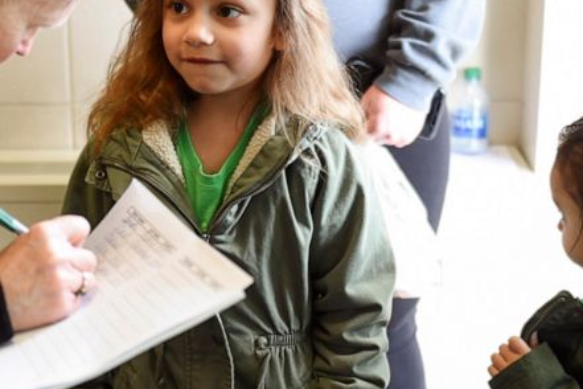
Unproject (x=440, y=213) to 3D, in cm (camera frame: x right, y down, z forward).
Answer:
(26, 3, 222)

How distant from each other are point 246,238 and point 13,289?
1.79 ft

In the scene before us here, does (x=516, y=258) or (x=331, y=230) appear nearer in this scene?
(x=331, y=230)

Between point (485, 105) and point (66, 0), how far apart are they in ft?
5.54

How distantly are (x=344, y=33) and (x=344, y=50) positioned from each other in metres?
0.03

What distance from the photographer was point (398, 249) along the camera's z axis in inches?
72.8

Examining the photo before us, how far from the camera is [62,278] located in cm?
110

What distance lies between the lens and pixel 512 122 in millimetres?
2743

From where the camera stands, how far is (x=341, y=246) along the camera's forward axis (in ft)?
5.35

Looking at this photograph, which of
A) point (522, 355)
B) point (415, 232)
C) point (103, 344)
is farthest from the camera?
point (415, 232)

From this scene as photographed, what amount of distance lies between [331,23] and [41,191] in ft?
2.49

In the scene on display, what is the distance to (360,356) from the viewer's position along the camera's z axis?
160cm

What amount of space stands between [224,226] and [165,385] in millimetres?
222

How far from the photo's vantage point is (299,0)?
65.4 inches

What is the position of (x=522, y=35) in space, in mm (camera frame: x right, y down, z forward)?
(479, -330, 2687)

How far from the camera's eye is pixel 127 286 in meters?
1.18

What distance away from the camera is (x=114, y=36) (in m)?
2.60

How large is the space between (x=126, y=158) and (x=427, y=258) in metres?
0.52

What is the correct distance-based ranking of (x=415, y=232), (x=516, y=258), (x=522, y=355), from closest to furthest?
(x=522, y=355) → (x=415, y=232) → (x=516, y=258)

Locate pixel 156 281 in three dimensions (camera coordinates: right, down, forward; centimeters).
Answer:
(-13, 8, 118)

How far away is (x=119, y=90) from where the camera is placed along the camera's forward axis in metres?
1.70

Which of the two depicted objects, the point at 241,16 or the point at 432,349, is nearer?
the point at 241,16

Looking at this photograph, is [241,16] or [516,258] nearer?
[241,16]
